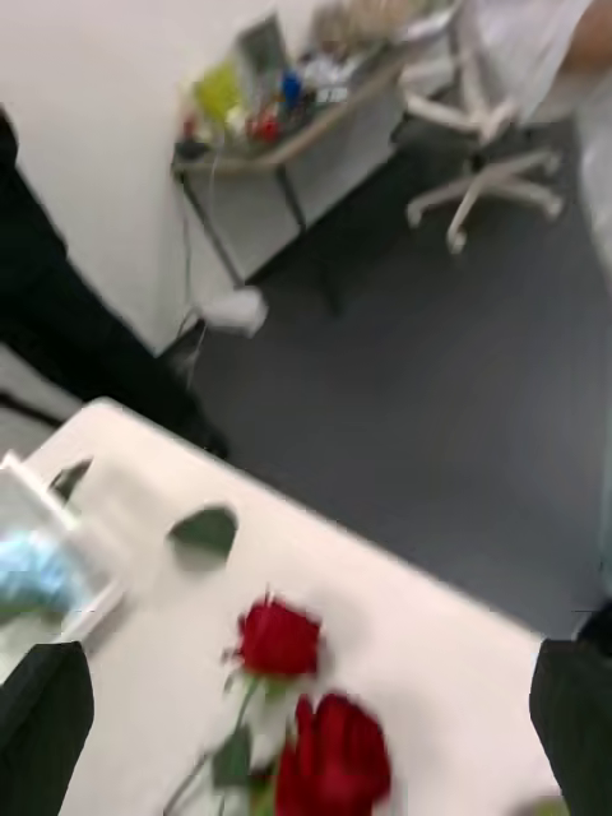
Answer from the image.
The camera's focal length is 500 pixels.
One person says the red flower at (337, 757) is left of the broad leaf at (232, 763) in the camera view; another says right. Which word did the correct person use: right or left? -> Right.
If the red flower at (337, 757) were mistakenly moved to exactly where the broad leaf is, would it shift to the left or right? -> Left.
